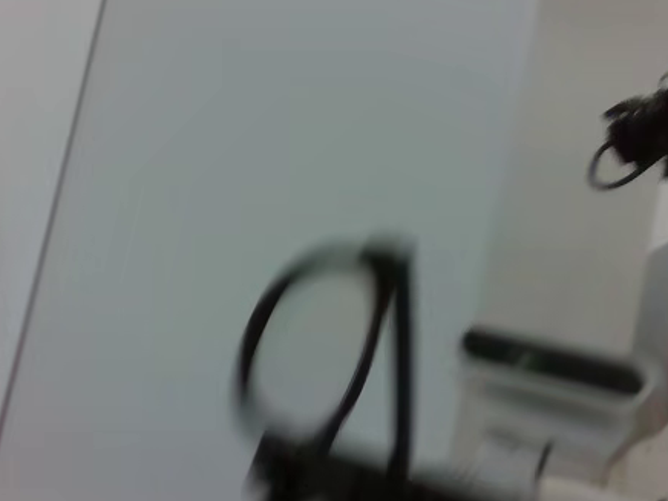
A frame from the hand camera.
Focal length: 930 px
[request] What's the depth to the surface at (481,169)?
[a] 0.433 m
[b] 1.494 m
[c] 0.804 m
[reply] [c]
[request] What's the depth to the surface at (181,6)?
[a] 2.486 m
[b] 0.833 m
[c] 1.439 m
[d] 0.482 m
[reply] [b]
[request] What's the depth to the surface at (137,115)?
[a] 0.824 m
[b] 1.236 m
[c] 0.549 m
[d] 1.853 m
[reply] [a]
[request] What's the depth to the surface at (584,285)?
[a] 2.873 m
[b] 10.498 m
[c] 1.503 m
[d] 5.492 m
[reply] [c]
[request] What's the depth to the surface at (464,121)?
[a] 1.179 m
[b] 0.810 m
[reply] [b]
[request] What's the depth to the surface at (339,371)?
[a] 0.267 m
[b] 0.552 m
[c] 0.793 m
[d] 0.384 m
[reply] [c]
